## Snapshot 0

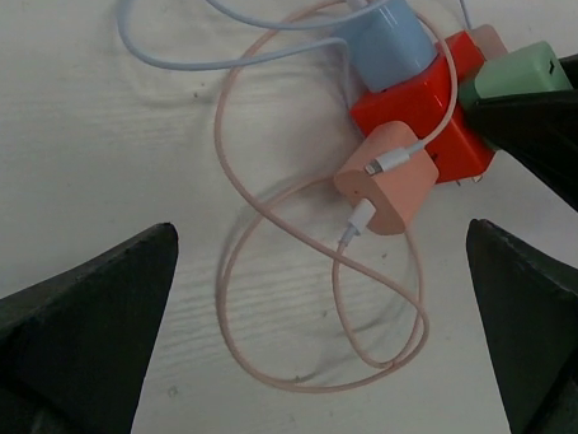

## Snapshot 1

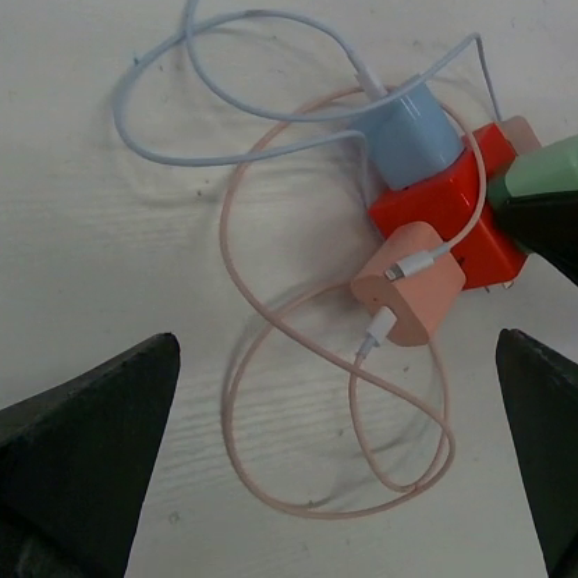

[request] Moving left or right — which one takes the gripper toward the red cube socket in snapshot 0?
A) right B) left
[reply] A
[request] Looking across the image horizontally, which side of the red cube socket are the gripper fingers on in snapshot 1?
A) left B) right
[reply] A
